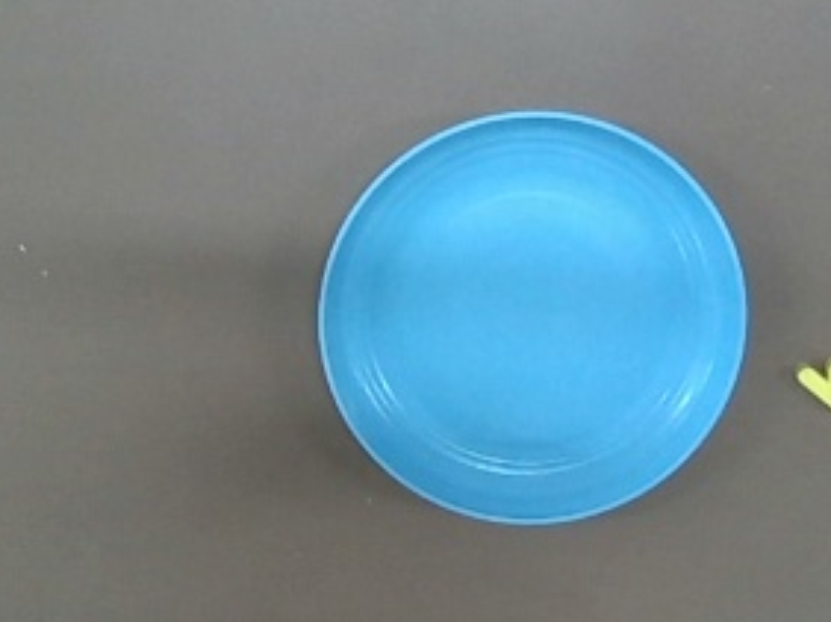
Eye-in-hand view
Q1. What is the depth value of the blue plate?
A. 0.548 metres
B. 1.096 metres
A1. A

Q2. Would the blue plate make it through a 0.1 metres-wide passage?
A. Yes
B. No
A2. B

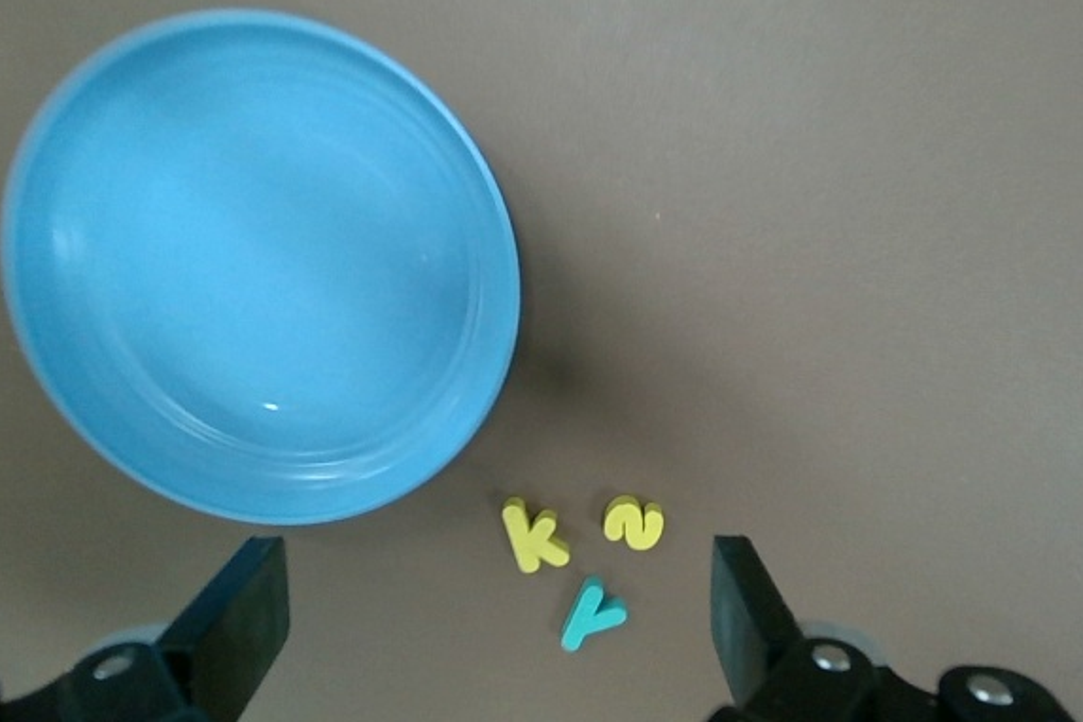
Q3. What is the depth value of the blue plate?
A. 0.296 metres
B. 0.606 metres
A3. A

